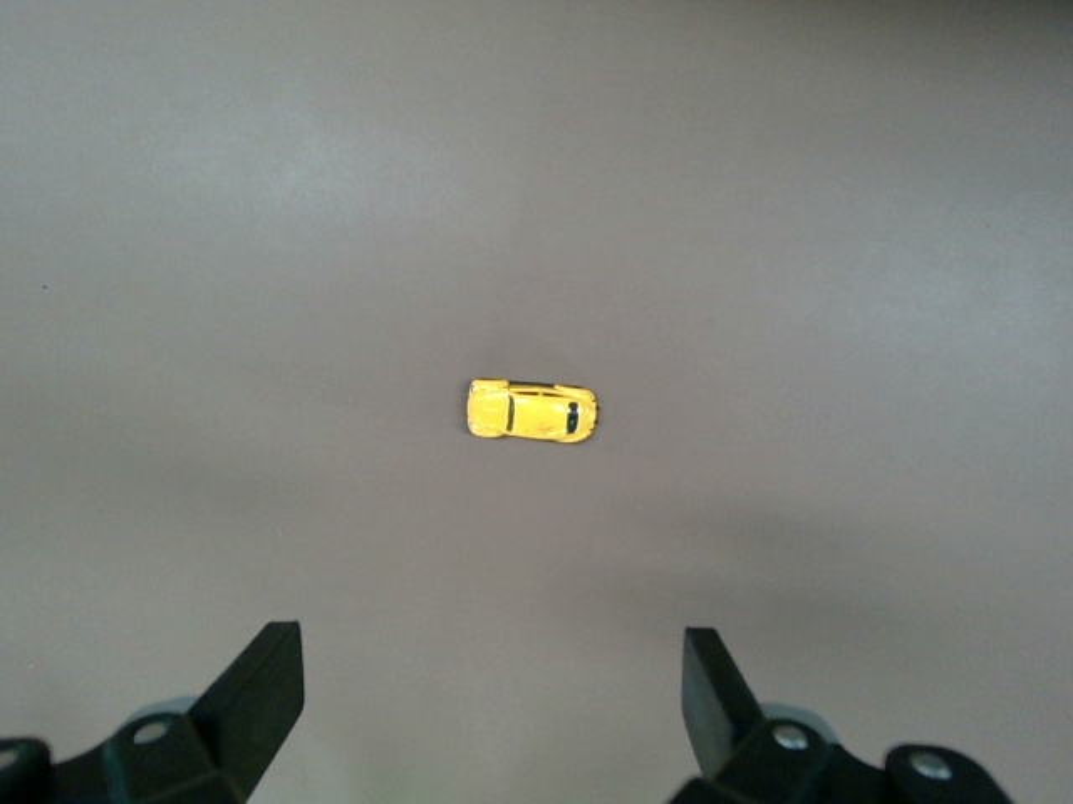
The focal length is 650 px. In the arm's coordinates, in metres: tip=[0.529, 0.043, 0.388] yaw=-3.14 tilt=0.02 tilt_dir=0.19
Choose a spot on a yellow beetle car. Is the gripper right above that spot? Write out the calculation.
Yellow beetle car: pixel (542, 411)
Spot straight below the gripper: (533, 425)
Offset right in the picture ~ 0.008 m
Offset up in the picture ~ 0.012 m
Picture right, in the arm's axes = (cos(yaw), sin(yaw)) = (cos(-3.14), sin(-3.14)) = (-1.000, -0.002)
Picture up, in the arm's axes = (-sin(yaw), cos(yaw)) = (0.002, -1.000)
Move = offset right * picture right + offset up * picture up = 0.008 * (-1.000, -0.002) + 0.012 * (0.002, -1.000) = (-0.008, -0.012) m
New position = tip + move = (0.529, 0.043) + (-0.008, -0.012) = (0.521, 0.031) m
Distance to move = sqrt((-0.008)**2 + (-0.012)**2) = 0.014 m
Lined up (within 0.02 m)? 0.014 < 0.02, so yes
